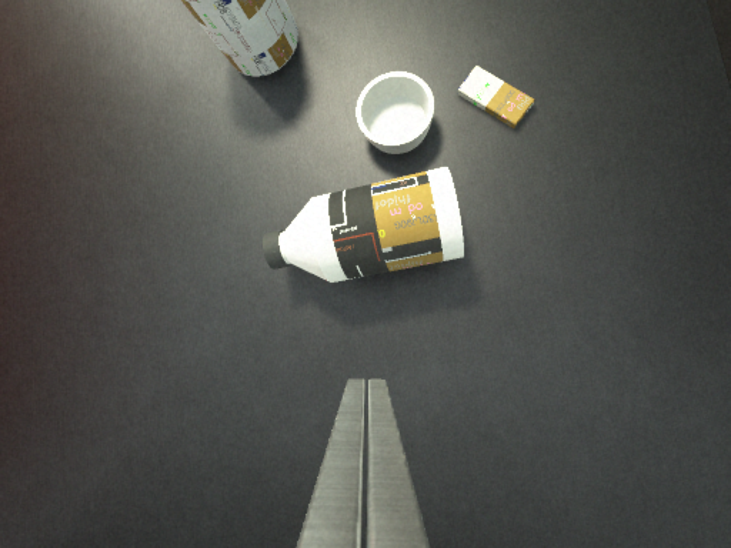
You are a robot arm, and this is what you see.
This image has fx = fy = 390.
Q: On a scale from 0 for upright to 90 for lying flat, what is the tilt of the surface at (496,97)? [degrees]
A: 90 deg
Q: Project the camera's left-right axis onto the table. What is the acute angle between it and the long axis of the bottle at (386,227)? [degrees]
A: 10 deg
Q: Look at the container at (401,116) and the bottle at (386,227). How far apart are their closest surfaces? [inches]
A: 1.3 inches
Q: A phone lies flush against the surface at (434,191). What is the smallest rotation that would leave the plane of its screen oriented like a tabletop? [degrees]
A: 14 deg
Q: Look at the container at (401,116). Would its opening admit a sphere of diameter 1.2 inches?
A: yes
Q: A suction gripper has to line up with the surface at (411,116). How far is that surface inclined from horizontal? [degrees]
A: 0 deg
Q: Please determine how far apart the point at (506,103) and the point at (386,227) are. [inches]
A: 6.3 inches
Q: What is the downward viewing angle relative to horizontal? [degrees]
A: 78 deg
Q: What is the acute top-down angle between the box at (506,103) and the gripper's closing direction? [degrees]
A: 37 deg
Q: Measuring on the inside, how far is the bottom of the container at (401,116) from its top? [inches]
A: 0.9 inches
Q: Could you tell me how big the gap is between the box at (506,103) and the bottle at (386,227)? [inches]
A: 2.9 inches
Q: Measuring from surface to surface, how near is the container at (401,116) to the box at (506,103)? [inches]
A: 1.1 inches
